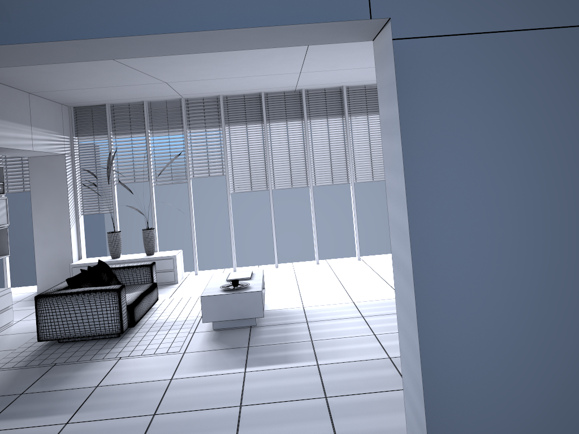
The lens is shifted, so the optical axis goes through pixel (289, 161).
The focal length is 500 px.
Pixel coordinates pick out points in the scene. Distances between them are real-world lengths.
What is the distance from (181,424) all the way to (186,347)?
1543 mm

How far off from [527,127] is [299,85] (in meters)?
6.00

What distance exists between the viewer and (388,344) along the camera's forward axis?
4.45m

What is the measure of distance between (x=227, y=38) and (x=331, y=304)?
445 centimetres

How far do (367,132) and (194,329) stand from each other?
479cm

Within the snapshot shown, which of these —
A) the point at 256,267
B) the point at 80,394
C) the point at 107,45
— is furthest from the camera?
the point at 256,267

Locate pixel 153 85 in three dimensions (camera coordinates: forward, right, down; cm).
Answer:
(734, -200, -112)

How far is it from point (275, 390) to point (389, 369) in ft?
3.01

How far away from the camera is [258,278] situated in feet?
19.5

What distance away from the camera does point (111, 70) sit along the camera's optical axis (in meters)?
6.20

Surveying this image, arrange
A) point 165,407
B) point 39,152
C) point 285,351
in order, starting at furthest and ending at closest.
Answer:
point 39,152 > point 285,351 > point 165,407

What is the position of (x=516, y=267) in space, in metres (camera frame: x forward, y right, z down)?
(2.46, 1.12, 0.52)

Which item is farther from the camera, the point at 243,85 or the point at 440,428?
the point at 243,85

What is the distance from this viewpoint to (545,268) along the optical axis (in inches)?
97.1

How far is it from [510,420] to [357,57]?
4.91m

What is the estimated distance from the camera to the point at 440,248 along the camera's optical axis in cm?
245

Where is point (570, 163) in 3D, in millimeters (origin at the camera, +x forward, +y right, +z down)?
(2486, 1403, 7)

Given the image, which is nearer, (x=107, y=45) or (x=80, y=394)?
(x=107, y=45)

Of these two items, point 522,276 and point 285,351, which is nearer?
point 522,276

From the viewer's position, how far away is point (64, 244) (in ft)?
26.9

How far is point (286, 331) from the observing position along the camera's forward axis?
199 inches

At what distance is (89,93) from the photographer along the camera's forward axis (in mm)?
7539

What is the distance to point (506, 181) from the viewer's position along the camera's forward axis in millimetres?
2470
